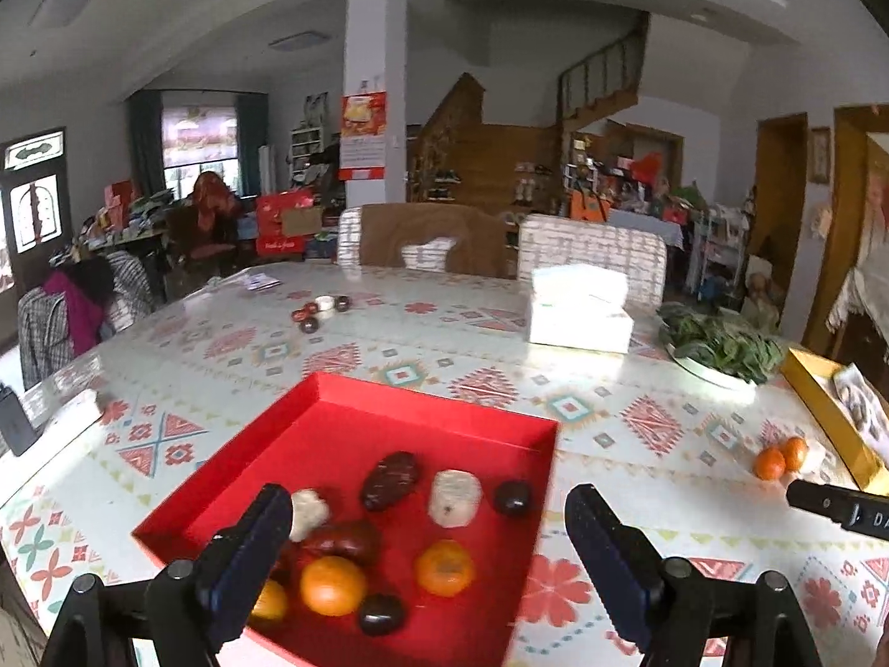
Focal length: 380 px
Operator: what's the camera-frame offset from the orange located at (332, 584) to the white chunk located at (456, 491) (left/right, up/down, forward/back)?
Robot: Right: 0.068 m, up: 0.035 m and forward: 0.066 m.
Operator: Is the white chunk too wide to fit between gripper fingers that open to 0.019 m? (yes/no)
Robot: Yes.
